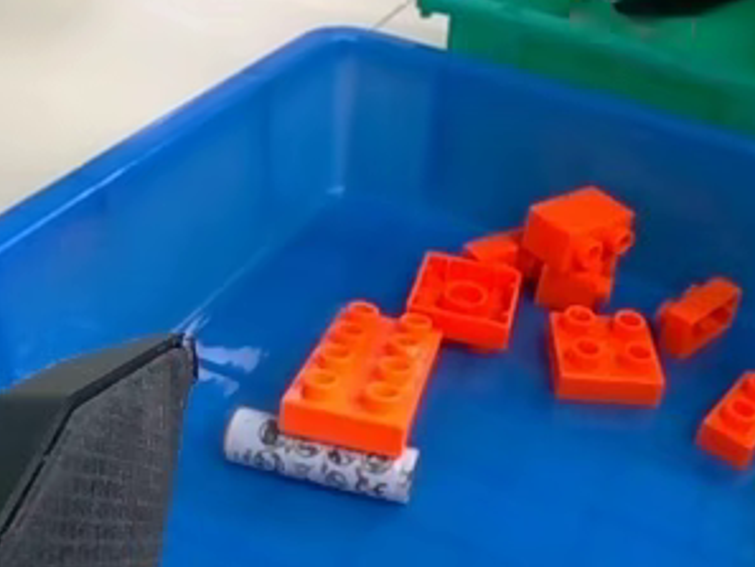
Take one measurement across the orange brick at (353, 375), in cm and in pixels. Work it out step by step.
Actual size ≈ 2.9 cm
Edges: (311, 361), (420, 397)
Size in pixels = sqrt((420 - 311)^2 + (397 - 361)^2) = 115 px
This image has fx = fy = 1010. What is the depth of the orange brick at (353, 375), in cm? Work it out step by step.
Depth = focal length * actual size / size in pixels = 1010 * 2.9 / 115 = 25.5 cm
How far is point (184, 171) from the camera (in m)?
0.269
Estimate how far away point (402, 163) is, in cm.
34.8
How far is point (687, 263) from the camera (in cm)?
32.7
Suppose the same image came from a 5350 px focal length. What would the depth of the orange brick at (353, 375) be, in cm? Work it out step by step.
Depth = focal length * actual size / size in pixels = 5350 * 2.9 / 115 = 134.9 cm
